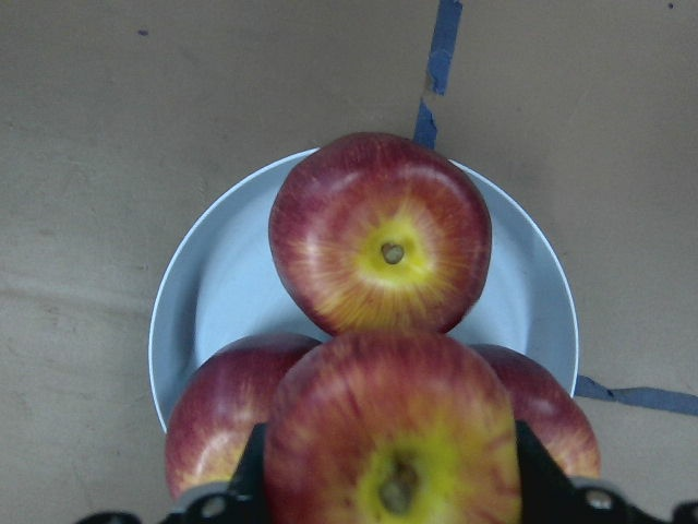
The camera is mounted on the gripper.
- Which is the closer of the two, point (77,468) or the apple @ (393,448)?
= apple @ (393,448)
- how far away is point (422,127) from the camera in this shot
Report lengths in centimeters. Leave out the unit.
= 22.2
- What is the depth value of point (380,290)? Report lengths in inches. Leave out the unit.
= 6.3
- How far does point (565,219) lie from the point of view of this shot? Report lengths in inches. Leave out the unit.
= 9.0
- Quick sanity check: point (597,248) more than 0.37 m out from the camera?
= no
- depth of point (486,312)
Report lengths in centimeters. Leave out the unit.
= 23.2
